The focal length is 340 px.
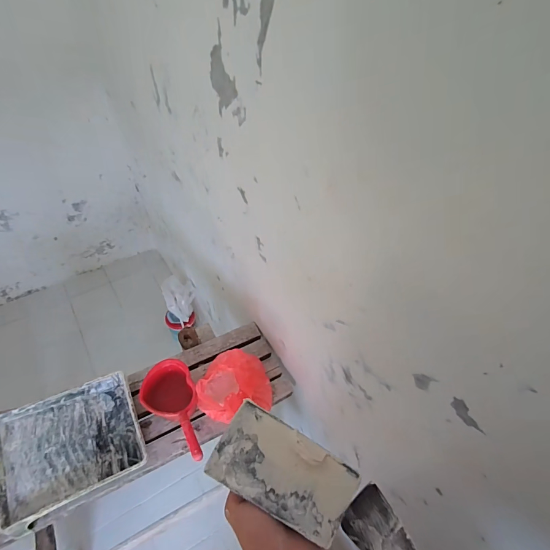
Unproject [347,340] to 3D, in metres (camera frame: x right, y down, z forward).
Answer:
(0.140, 0.134, 0.670)

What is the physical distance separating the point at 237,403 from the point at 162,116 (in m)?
0.928

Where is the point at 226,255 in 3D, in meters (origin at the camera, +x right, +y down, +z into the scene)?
(-0.163, -0.057, 1.131)

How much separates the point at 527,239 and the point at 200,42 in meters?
0.681

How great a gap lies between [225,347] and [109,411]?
0.385 meters

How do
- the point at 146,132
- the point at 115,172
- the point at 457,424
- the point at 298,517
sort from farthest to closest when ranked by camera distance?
the point at 115,172 → the point at 146,132 → the point at 457,424 → the point at 298,517

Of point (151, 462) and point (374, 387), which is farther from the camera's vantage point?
point (151, 462)

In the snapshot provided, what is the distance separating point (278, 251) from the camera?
0.783 m

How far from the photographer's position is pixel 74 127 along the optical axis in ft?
6.754

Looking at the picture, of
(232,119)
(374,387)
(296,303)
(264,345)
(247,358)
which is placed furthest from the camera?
(264,345)

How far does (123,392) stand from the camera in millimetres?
976

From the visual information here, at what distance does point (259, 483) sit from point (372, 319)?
353mm

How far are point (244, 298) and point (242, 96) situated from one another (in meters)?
0.651

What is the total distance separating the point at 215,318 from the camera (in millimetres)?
1826

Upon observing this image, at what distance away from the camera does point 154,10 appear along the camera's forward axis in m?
0.844

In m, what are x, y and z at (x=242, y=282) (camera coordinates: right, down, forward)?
(-0.110, 0.030, 1.105)

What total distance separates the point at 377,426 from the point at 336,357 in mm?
162

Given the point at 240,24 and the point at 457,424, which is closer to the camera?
the point at 457,424

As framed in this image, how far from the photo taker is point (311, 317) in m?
0.762

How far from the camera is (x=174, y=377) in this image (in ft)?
3.338

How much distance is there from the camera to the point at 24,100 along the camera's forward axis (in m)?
1.862

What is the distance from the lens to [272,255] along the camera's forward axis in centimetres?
81.6

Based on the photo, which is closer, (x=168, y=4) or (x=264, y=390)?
(x=168, y=4)
